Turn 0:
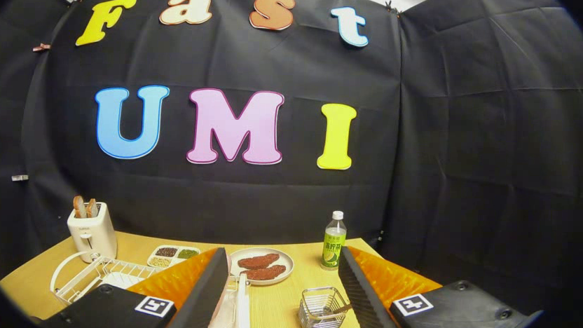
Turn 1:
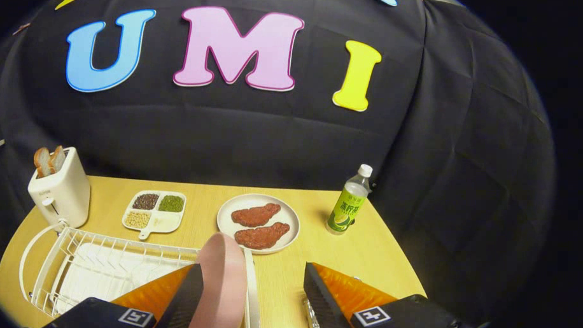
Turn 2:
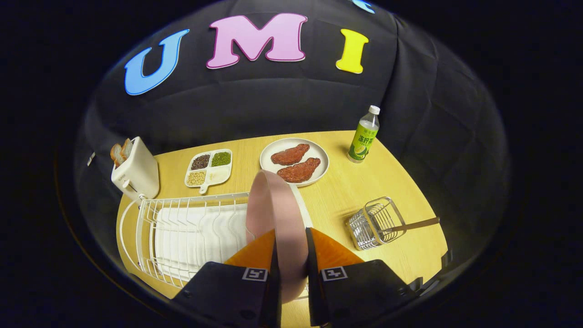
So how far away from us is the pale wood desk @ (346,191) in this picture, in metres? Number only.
0.383
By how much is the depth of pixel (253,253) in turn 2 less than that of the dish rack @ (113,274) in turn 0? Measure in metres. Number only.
0.328
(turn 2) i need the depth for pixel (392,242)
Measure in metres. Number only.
0.265
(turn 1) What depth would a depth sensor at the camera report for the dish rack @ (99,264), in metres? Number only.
0.234
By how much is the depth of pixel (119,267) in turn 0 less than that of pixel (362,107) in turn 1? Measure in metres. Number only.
0.247
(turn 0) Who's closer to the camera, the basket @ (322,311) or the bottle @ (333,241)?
basket
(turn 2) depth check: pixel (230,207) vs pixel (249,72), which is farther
pixel (249,72)
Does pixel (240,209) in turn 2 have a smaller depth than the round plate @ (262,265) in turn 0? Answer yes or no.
yes
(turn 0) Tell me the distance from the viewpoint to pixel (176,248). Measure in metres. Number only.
0.654
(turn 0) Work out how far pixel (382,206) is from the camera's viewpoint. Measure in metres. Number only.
1.058
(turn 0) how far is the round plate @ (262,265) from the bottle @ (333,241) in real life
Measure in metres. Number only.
0.226
